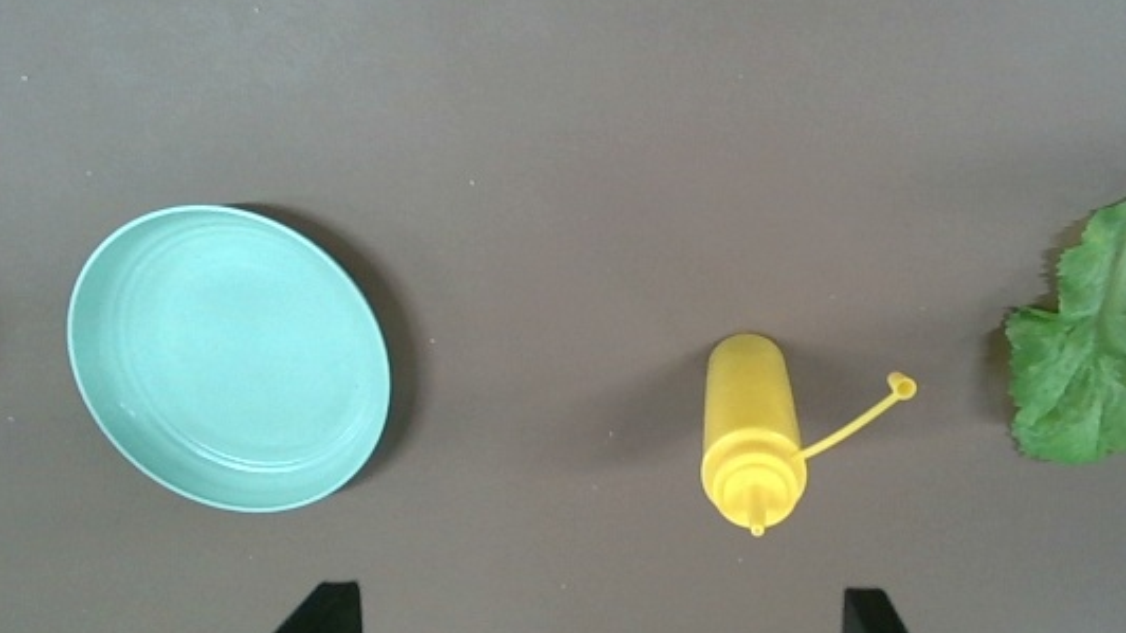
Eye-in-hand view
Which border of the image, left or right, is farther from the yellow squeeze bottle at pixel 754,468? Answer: left
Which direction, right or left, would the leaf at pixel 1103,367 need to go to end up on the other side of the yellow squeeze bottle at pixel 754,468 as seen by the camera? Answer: left
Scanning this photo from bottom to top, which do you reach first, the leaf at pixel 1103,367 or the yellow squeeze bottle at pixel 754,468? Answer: the yellow squeeze bottle
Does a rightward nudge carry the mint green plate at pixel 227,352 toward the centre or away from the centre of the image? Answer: toward the centre
